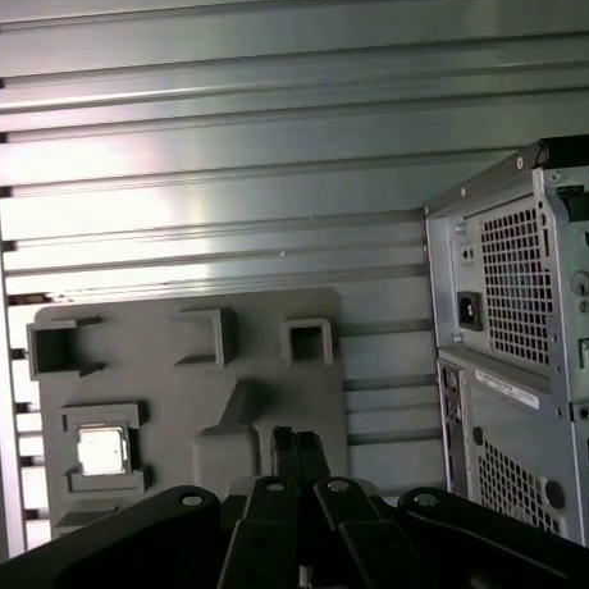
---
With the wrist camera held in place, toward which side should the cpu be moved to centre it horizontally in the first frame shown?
Right.
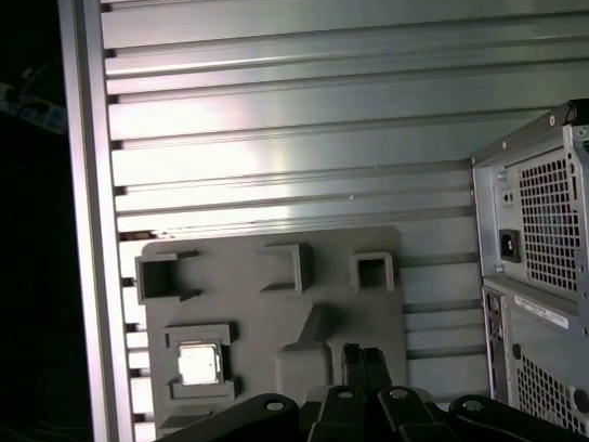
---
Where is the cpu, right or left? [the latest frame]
Left.
